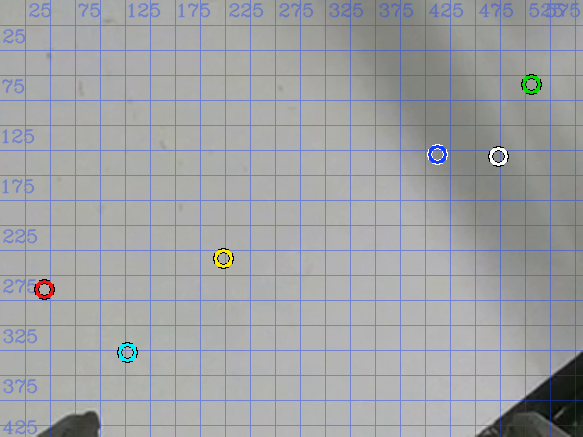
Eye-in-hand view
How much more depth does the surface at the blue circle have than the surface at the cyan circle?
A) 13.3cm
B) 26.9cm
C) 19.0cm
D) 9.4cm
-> A
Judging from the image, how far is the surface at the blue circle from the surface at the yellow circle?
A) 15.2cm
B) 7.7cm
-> A
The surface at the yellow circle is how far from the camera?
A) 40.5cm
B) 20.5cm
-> A
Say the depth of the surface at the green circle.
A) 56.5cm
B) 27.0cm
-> A
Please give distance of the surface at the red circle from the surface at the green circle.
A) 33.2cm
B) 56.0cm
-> A
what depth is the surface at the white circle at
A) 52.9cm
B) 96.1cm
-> A
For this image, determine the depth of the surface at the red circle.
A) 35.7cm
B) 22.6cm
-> A
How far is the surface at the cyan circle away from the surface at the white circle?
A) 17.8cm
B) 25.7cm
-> B
